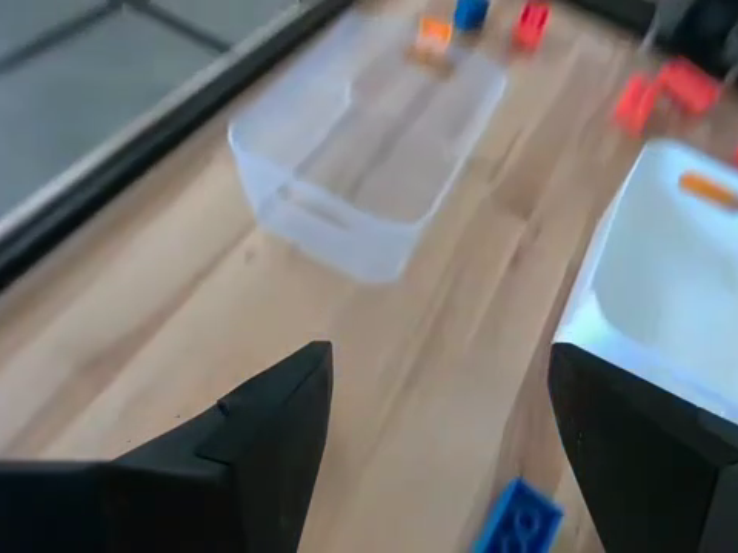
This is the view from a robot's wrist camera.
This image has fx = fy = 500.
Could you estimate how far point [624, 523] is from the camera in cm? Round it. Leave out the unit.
8

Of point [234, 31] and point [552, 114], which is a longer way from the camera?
point [234, 31]

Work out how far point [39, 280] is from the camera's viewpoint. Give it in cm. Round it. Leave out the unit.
33

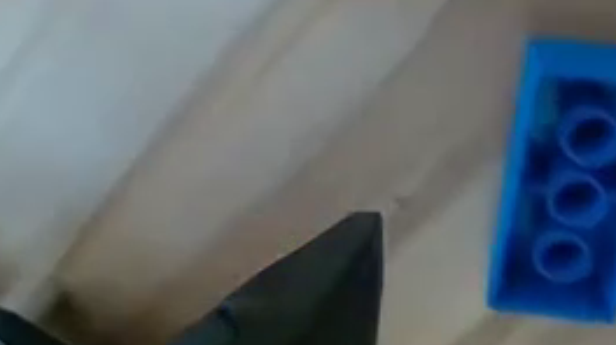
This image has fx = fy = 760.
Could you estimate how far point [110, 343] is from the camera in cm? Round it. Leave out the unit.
24

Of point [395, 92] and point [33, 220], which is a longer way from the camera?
point [33, 220]

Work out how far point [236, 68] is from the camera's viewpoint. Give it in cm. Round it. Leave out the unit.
19

